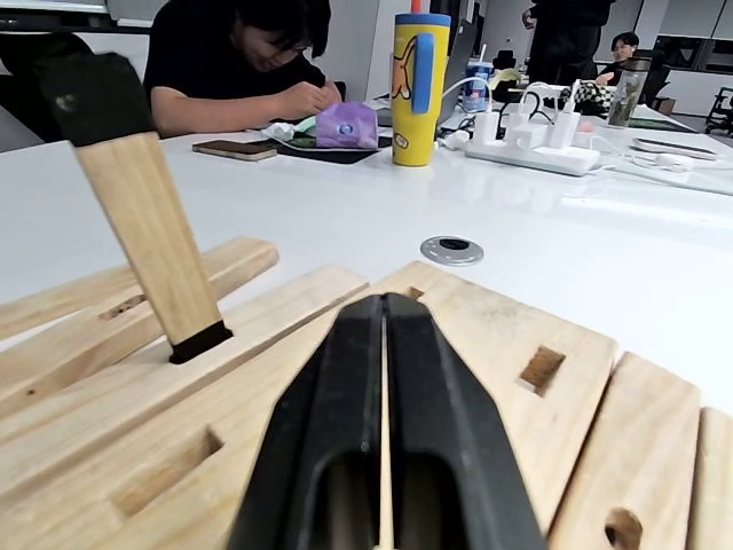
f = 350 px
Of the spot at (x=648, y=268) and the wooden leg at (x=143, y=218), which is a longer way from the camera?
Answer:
spot at (x=648, y=268)
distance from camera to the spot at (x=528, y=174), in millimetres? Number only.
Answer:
572
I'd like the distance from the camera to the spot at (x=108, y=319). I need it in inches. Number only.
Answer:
7.9
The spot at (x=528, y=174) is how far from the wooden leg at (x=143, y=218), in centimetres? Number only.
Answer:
58.2
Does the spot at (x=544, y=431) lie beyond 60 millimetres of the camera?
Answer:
Yes.
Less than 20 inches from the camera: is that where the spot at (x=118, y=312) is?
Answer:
Yes.
